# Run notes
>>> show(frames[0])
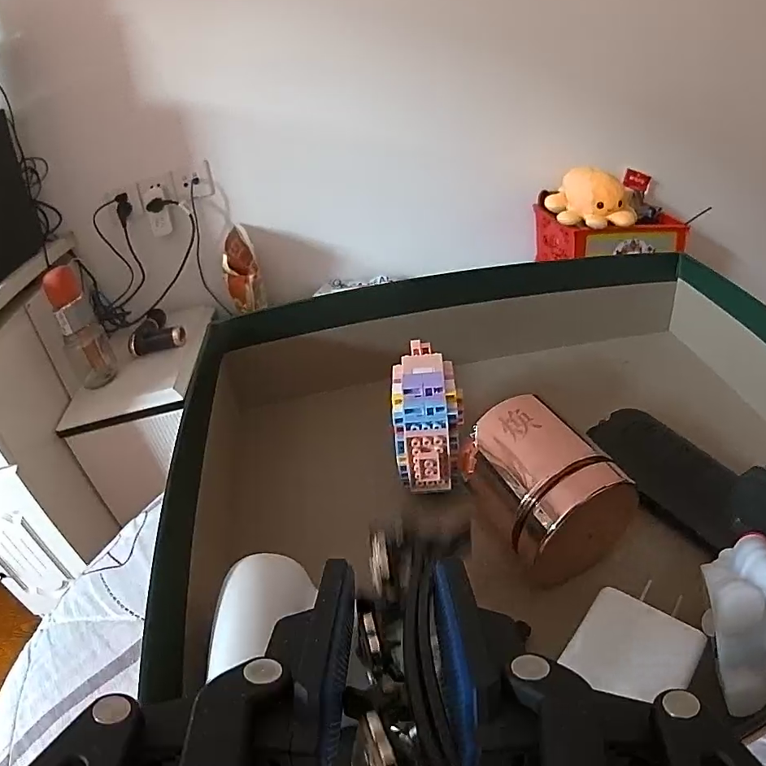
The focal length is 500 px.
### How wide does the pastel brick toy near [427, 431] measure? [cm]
about 2.5 cm

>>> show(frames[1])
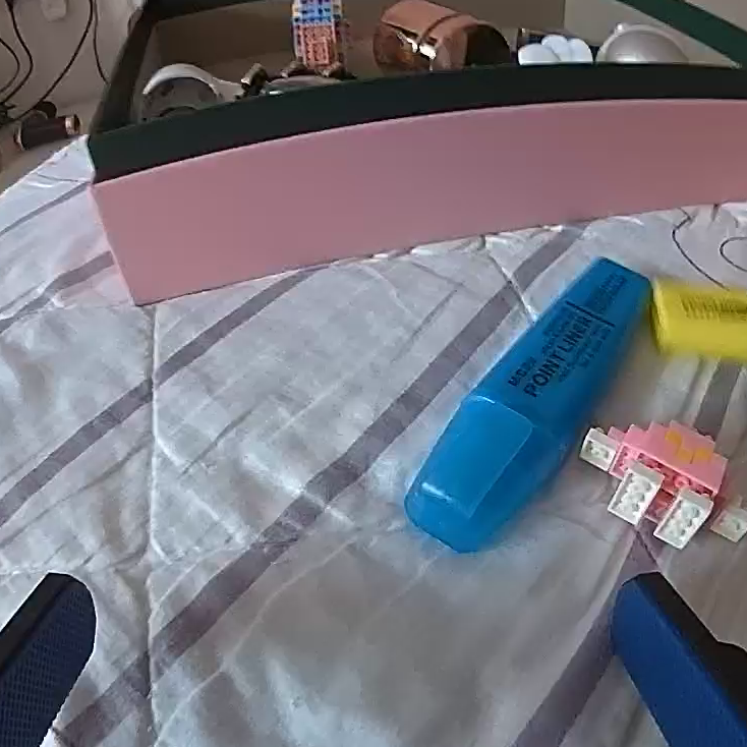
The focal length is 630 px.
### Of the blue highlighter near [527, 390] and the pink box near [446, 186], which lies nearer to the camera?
the blue highlighter

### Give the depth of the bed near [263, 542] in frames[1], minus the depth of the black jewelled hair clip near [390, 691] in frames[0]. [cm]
2.9 cm

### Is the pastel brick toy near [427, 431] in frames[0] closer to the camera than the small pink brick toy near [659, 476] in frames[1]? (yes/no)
no

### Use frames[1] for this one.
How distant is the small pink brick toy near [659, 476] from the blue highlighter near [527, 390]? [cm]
about 3.5 cm

